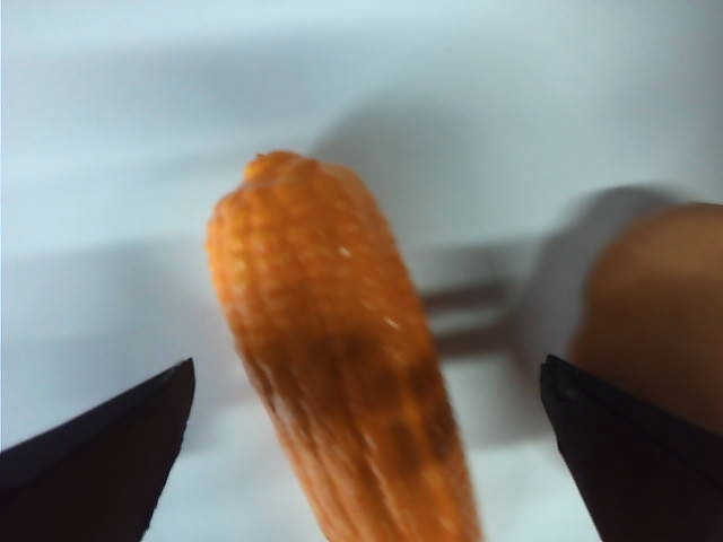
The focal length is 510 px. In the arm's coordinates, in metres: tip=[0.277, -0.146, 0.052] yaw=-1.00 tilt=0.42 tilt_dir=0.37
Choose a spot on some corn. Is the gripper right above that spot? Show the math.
Corn: at (340, 361)
Spot straight below the gripper: (369, 375)
Gap right in the image ≈ -0.008 m
Gap up in the image ≈ 0.006 m
Image right, in the arm's axes = (cos(yaw), sin(yaw)) = (cos(-1.00), sin(-1.00)) = (0.540, -0.841)
Image up, in the arm's axes = (-sin(yaw), cos(yaw)) = (0.841, 0.540)
Move = gap right × image right + gap up × image up = -0.008 × (0.540, -0.841) + 0.006 × (0.841, 0.540) = (0.001, 0.010) m
Goal = tip + move = (0.277, -0.146) + (0.001, 0.010) = (0.278, -0.136) m
Distance to move = √(0.001² + 0.010²) = 0.010 m
Lined up (within 0.02 m)? 0.010 < 0.02, so yes
